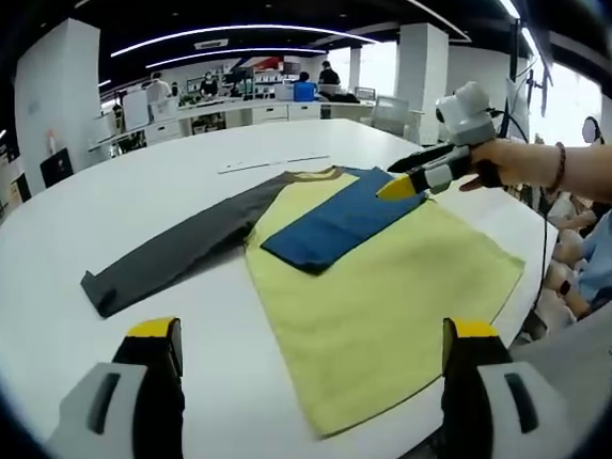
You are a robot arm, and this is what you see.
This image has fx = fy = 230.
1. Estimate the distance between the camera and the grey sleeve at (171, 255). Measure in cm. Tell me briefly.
Around 26.1 cm.
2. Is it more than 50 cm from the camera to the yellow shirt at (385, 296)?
No.
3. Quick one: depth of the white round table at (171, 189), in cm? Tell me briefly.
Roughly 42.8 cm.
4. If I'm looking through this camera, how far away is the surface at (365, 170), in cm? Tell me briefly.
49.7 cm or so.
